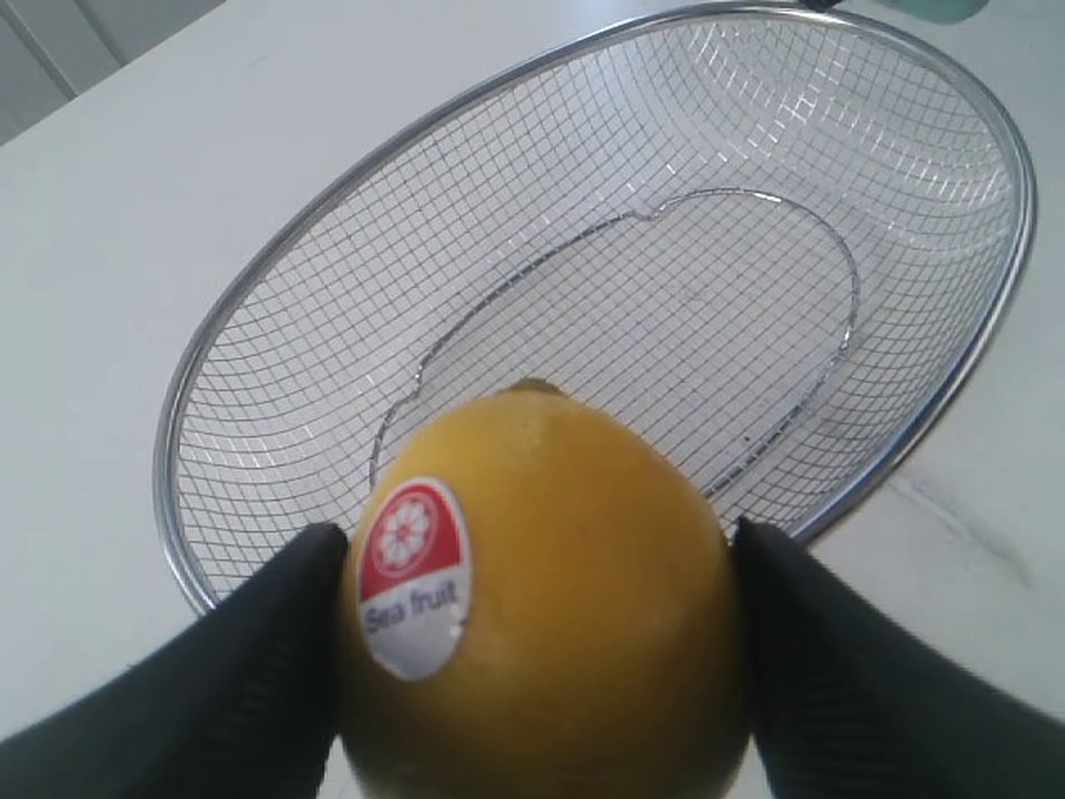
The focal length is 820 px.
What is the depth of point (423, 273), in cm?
34.4
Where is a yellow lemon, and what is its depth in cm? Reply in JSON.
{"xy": [543, 591], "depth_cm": 9.0}
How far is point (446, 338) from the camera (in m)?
0.34
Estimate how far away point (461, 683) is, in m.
0.09
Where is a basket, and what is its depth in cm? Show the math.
Pixel: (192, 360)
Opposite edges: (192, 338), (1030, 242)
Span in the image = √((1030 - 192)² + (338 - 242)²) = 843 px
Real span ≈ 26.6 cm
Distance = focal length × real span / span in the image = 820 × 26.6 / 843 = 25.9 cm
